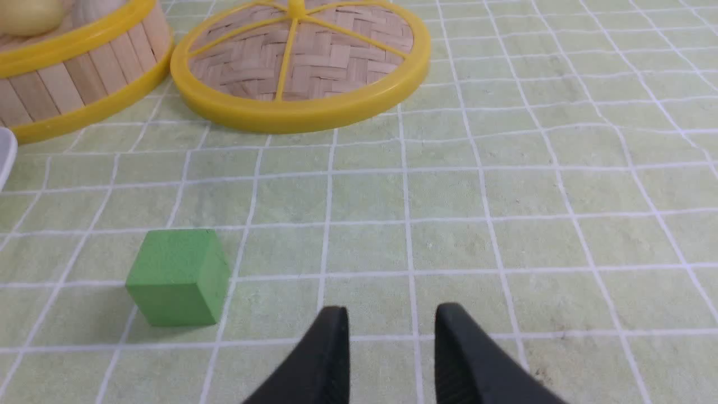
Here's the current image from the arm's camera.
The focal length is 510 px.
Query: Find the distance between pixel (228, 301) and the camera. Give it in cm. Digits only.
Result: 26.9
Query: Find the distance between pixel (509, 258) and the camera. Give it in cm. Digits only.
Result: 27.9
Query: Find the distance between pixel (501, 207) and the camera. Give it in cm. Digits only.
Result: 30.8
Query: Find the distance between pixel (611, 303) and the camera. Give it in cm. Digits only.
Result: 25.5
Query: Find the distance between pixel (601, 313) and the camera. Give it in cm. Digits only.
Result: 25.1
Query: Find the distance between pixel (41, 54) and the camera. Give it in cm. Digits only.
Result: 35.1
